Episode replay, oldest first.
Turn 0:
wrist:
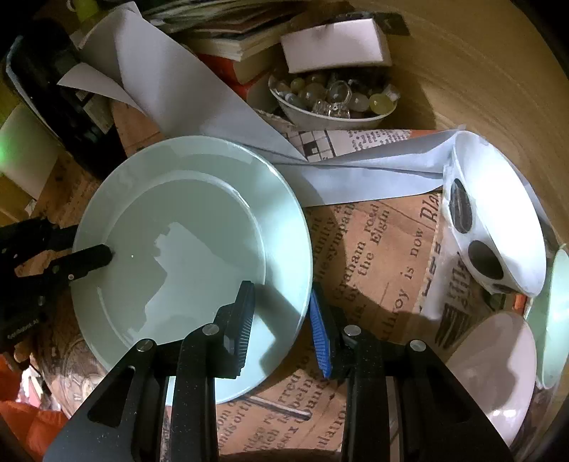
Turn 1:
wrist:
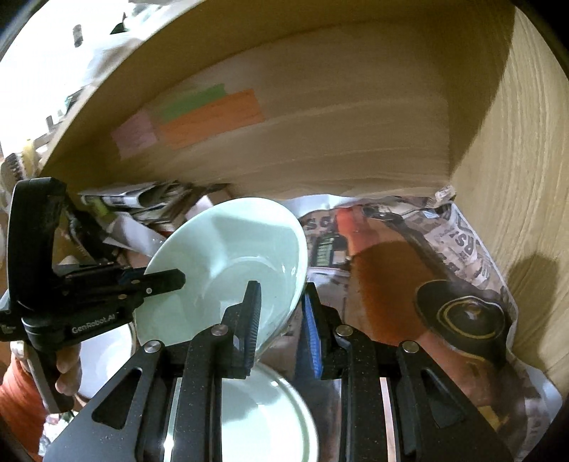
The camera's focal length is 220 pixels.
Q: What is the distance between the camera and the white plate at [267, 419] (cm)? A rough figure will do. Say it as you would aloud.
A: fifteen centimetres
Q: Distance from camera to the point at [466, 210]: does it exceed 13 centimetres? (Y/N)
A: Y
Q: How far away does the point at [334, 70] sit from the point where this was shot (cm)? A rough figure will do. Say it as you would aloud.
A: twenty-five centimetres
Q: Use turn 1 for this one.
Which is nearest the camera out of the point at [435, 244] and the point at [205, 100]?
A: the point at [435, 244]
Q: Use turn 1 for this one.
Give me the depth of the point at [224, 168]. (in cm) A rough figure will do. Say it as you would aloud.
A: forty centimetres
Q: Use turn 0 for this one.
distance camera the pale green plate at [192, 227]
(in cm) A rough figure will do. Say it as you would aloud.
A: twelve centimetres
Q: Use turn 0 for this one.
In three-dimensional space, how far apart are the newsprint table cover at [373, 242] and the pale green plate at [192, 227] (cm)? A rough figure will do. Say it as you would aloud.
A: eleven centimetres
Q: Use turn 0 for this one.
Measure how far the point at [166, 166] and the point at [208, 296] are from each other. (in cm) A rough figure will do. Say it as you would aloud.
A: eight centimetres
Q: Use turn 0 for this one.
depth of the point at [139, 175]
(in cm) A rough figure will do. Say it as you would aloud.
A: twelve centimetres
